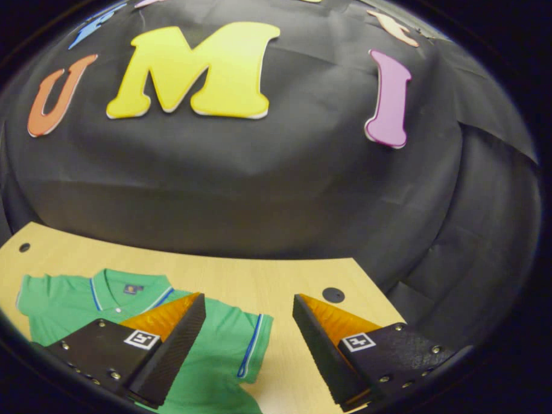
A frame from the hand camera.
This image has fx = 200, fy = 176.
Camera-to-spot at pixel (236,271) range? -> Looks like 39.9cm.
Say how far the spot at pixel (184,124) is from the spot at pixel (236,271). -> ~37.1cm
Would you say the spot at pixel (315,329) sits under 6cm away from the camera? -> no
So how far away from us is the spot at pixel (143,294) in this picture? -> Around 25.5cm.
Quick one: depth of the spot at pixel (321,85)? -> Around 35.6cm.
